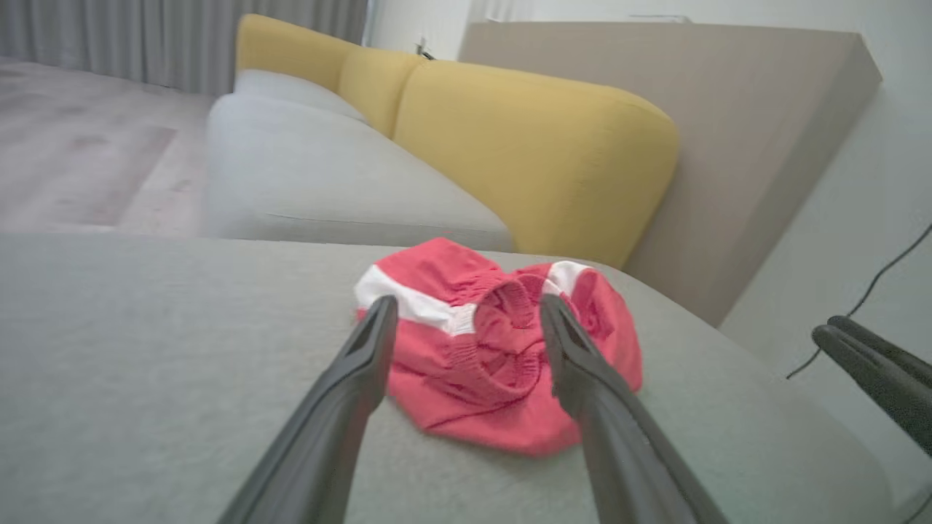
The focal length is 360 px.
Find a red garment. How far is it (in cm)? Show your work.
Location: (470, 368)
Opposite edges: (478, 443), (509, 274)
Size in the image = √((509 - 478)² + (443 - 274)²) = 172 px
Actual size ≈ 10.5 cm
Distance from the camera = focal length × actual size / size in the image = 360 × 10.5 / 172 = 22.0 cm
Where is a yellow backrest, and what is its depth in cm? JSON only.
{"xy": [555, 146], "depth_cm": 78.2}
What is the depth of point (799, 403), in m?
0.418
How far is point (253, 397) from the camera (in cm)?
19.3
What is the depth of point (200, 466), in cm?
15.6
